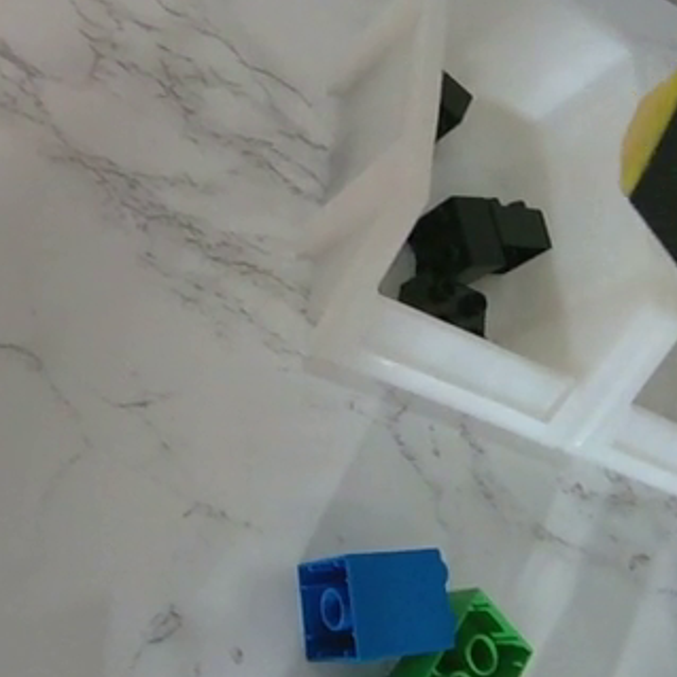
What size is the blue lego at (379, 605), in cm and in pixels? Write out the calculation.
Real size ≈ 4.9 cm
Edge pixels: (301, 613), (449, 599)
Size in the image = √((449 - 301)² + (613 - 599)²) = 149 px
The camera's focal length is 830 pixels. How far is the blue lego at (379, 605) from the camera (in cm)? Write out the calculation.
Distance from the camera = focal length × real size / size in the image = 830 × 4.9 / 149 = 27.3 cm
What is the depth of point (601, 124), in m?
0.37
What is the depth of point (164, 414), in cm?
28.3
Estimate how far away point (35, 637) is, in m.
0.24
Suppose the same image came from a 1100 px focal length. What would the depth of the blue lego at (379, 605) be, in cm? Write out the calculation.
Distance from the camera = focal length × real size / size in the image = 1100 × 4.9 / 149 = 36.2 cm
